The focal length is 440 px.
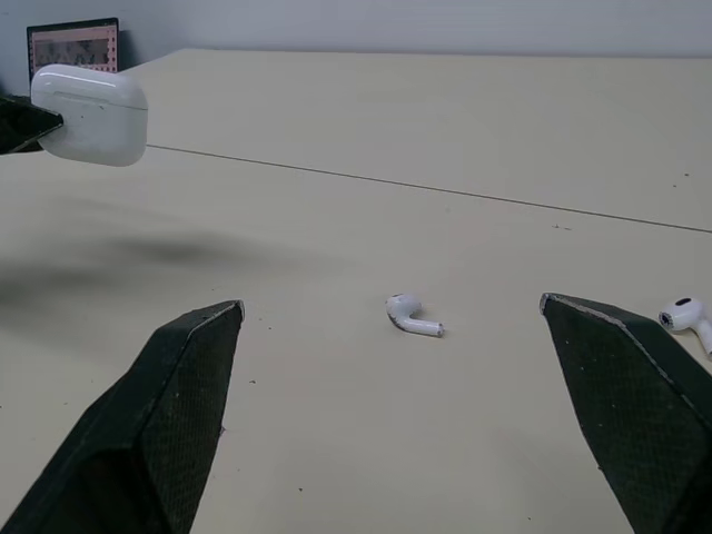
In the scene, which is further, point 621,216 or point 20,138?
point 621,216

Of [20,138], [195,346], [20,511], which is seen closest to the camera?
[20,511]

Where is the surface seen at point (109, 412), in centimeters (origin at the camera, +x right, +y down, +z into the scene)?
(-3.5, 2.0, 6.1)

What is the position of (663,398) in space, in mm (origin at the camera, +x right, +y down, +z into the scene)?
(45, 19, 63)

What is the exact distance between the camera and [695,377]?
6.2cm

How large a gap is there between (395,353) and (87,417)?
0.480 feet

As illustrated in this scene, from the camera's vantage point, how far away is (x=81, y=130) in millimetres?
200

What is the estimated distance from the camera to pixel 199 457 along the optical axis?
74 mm

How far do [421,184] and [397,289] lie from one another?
122 millimetres

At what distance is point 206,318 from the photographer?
8.3cm

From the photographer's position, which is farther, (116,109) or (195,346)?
(116,109)

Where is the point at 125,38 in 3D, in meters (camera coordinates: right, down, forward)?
(-0.466, -0.464, 0.881)

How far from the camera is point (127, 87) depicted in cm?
19.9

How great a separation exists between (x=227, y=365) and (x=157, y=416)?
3.1cm

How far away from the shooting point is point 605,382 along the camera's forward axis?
0.078 meters

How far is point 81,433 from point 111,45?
1.014 meters

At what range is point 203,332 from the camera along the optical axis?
0.257ft

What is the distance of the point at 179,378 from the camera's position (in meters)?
0.068

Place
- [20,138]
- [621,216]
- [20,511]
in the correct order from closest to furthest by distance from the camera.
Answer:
[20,511]
[20,138]
[621,216]

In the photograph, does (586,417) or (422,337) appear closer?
(586,417)

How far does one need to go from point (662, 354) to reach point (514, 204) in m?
0.233

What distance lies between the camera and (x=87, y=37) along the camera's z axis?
876mm
